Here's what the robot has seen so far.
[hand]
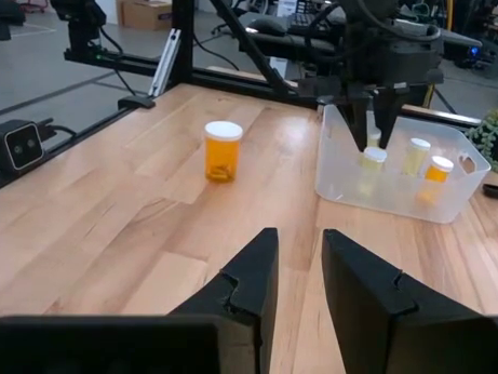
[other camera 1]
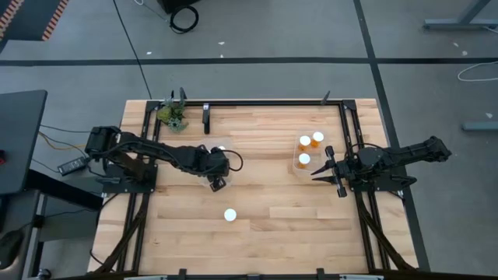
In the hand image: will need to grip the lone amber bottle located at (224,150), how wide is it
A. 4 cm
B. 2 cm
A
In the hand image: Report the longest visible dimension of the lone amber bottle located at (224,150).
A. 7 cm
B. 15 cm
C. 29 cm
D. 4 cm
A
